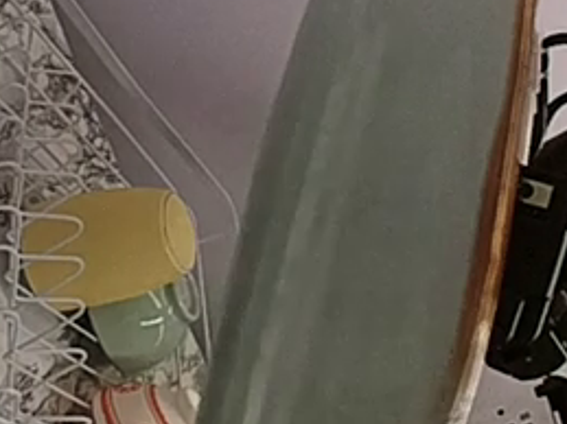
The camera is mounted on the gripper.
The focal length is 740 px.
Q1. If an object sitting exactly at the photo's centre swapped places with the mug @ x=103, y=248, which way would that object move, right or left?
(A) right
(B) left
A1. B

Q2. If this picture were projected onto a translucent screen, which side would the mug be on for someone watching from behind it: right or left?
(A) left
(B) right
A2. B

Q3. Assuming x increases rightward, does the small white-and-red patterned bowl @ x=143, y=418 have a smaller x-coordinate than the image's centre pixel?
(A) no
(B) yes
A3. B

